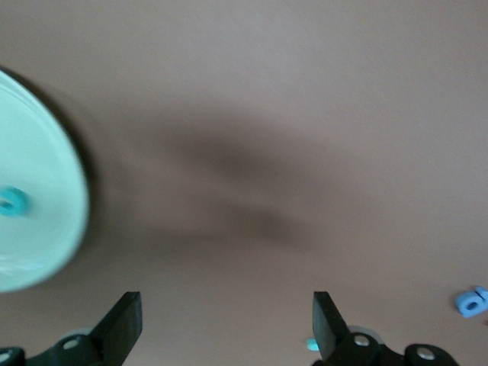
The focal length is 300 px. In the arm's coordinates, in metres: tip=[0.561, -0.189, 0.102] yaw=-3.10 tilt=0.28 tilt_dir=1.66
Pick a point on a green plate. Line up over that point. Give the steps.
Green plate: at (41, 169)
Going straight down, the gripper lands at: (232, 212)
Error right in the image ≈ -0.155 m
Error up in the image ≈ 0.047 m
Image right, in the arm's axes = (cos(yaw), sin(yaw)) = (cos(-3.10), sin(-3.10)) = (-0.999, -0.042)
Image up, in the arm's axes = (-sin(yaw), cos(yaw)) = (0.042, -0.999)
Move = error right · image right + error up · image up = -0.155 · (-0.999, -0.042) + 0.047 · (0.042, -0.999) = (0.157, -0.040) m
Target = tip + move = (0.561, -0.189) + (0.157, -0.040) = (0.718, -0.229) m
Length of the move = √(0.157² + (-0.040)²) = 0.162 m
Already lined up (within 0.02 m)? 0.162 ≥ 0.02, so no
